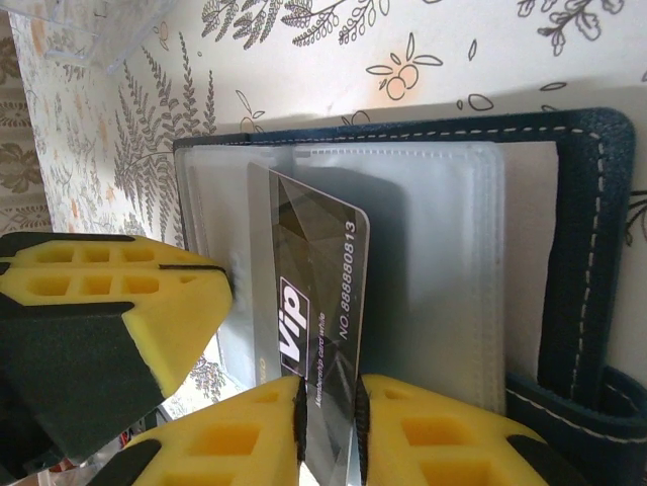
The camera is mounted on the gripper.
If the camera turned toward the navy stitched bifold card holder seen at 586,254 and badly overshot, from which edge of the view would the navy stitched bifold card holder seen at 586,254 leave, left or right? left
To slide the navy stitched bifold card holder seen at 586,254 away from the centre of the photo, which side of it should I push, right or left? left
